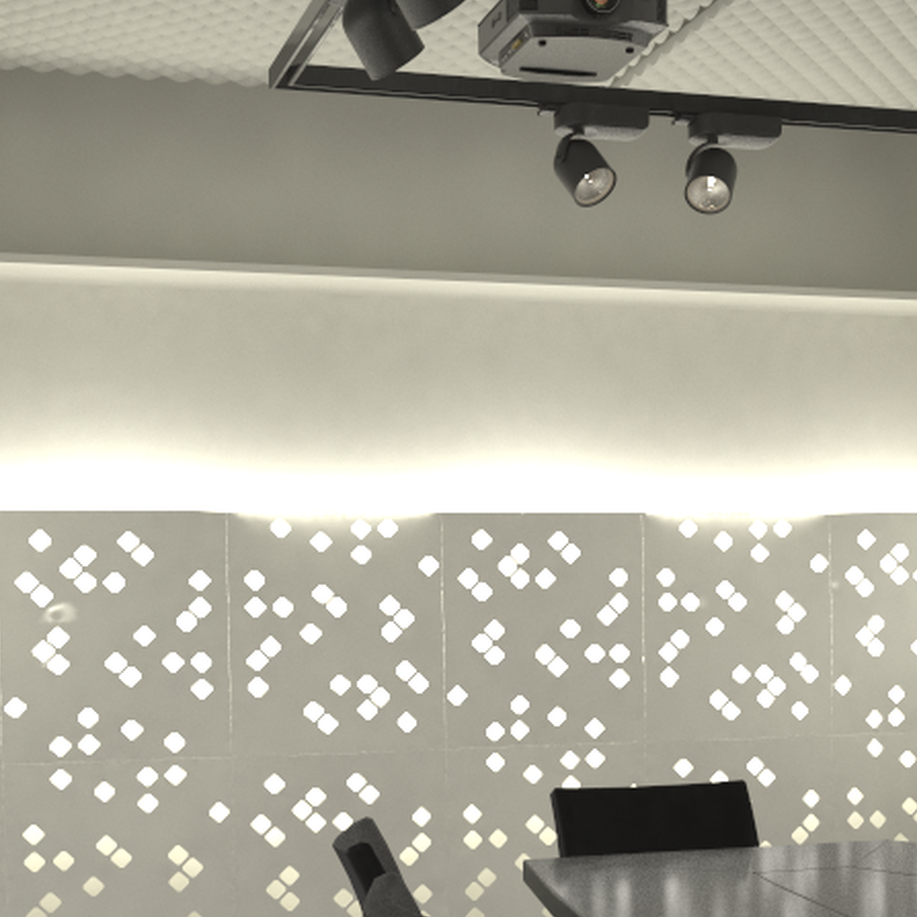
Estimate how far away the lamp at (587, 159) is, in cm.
349.5
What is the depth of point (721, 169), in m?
3.527
